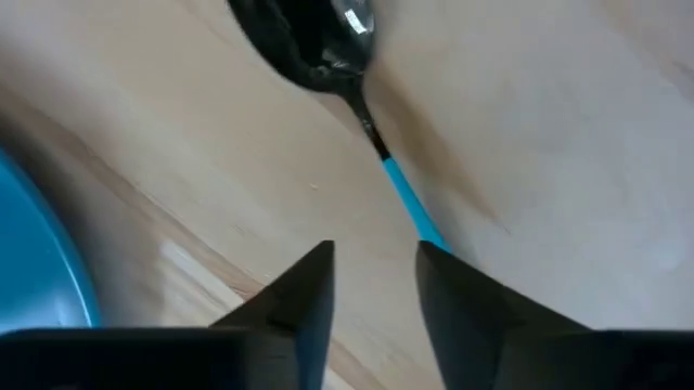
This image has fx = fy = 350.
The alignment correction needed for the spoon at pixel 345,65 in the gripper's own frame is 1.2 cm to the left and 5.7 cm up.
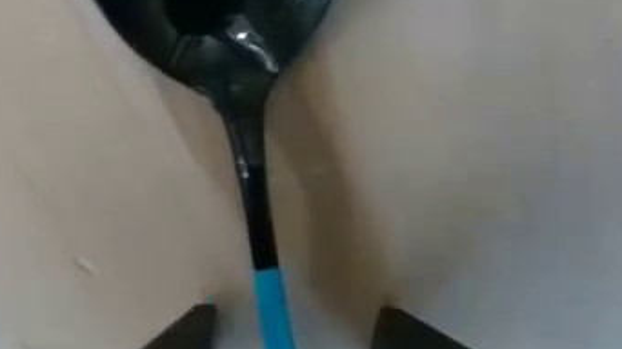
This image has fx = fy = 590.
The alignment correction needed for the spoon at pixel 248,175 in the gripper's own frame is 1.1 cm to the left and 3.3 cm up.
